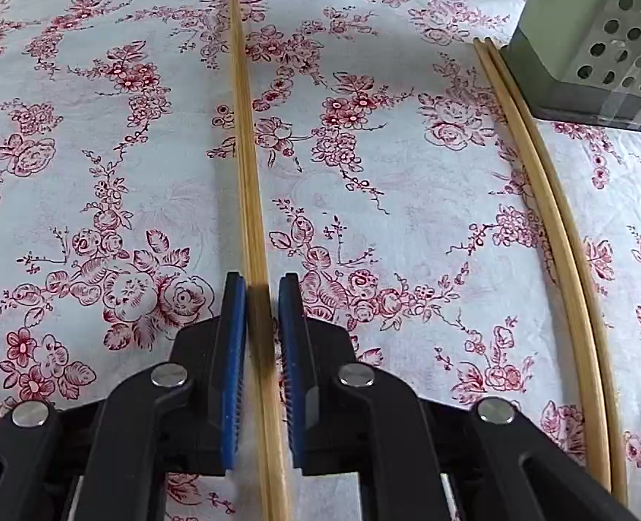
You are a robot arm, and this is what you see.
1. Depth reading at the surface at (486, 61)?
It's about 21.2 centimetres away.
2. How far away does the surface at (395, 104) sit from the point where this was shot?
Roughly 18.5 centimetres.
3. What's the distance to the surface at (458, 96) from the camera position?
About 19.5 centimetres.
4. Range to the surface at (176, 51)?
The camera is 18.1 centimetres from the surface at (176, 51).
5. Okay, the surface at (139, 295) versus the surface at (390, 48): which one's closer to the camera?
Should be the surface at (139, 295).
